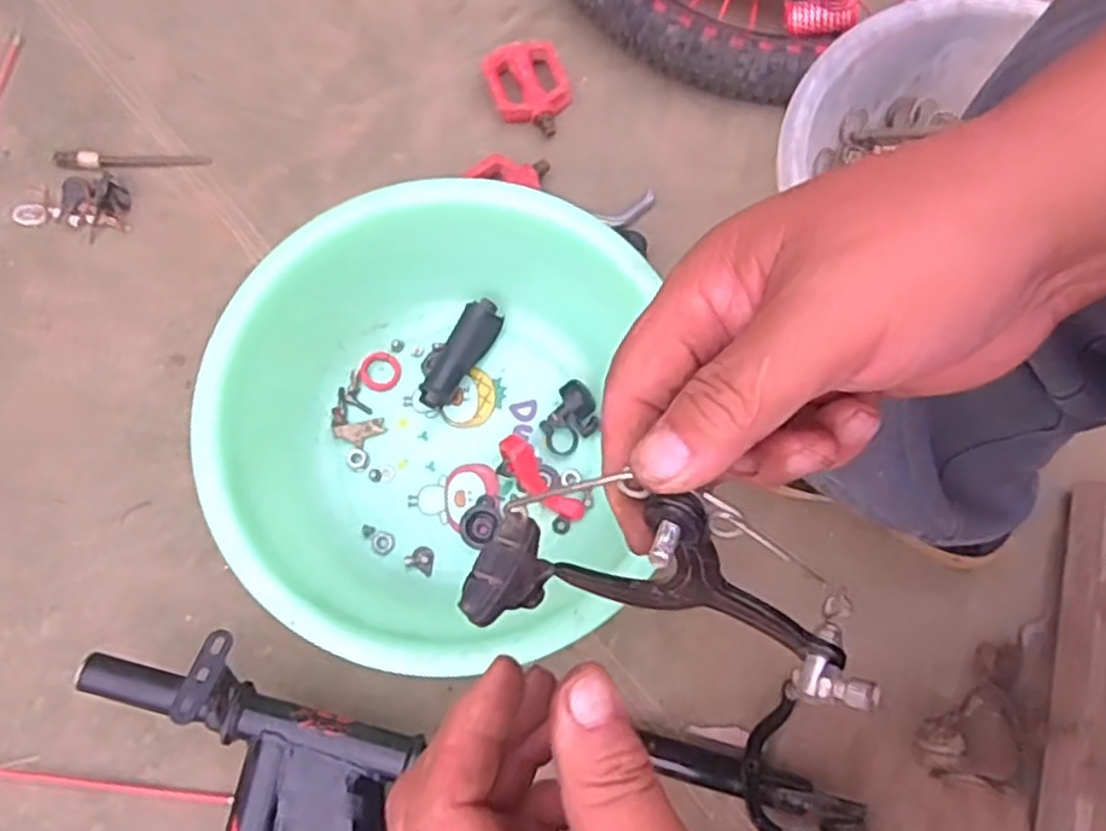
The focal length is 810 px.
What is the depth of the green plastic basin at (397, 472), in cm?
63.2
